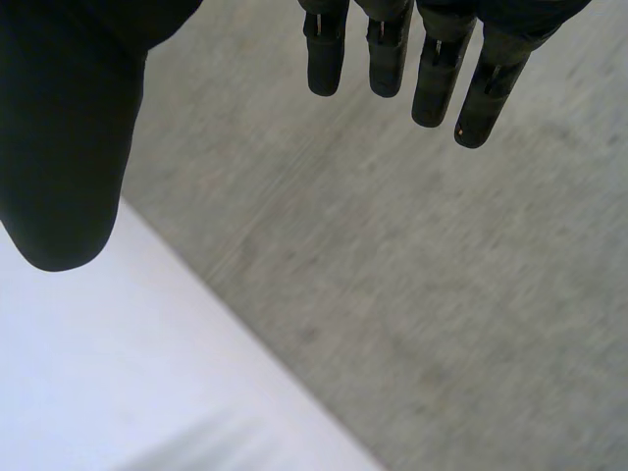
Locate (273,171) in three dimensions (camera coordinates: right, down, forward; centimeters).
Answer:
(-6.8, -11.2, 70.9)

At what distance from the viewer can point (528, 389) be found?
21.40 inches

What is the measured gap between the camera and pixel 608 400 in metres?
0.516

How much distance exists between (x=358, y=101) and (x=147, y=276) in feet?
1.492

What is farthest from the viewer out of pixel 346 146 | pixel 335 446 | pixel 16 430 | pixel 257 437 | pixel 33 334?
pixel 346 146

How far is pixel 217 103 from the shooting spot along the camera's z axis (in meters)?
0.766

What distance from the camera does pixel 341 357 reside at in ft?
2.043

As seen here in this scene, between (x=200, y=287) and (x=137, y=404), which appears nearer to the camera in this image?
(x=137, y=404)

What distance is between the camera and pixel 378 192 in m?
0.649

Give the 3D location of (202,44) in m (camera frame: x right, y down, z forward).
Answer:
(-0.225, -0.391, 0.800)

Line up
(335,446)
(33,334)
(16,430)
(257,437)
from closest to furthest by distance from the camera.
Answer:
(16,430)
(33,334)
(257,437)
(335,446)

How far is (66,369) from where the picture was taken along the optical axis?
0.312 m

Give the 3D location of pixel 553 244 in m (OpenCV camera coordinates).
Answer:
(0.357, 0.018, 0.563)

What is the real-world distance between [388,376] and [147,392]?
14.63 inches

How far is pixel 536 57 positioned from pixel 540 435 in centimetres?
56.9

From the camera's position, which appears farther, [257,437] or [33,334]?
[257,437]

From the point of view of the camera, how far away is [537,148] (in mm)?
591

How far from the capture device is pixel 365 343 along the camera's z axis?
24.26 inches

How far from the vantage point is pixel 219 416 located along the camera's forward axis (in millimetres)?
402

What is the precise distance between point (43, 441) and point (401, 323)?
47.6cm

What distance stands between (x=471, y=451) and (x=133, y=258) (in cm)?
57.0

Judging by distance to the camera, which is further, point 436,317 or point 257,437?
point 436,317

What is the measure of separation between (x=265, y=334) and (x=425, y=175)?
0.379 metres
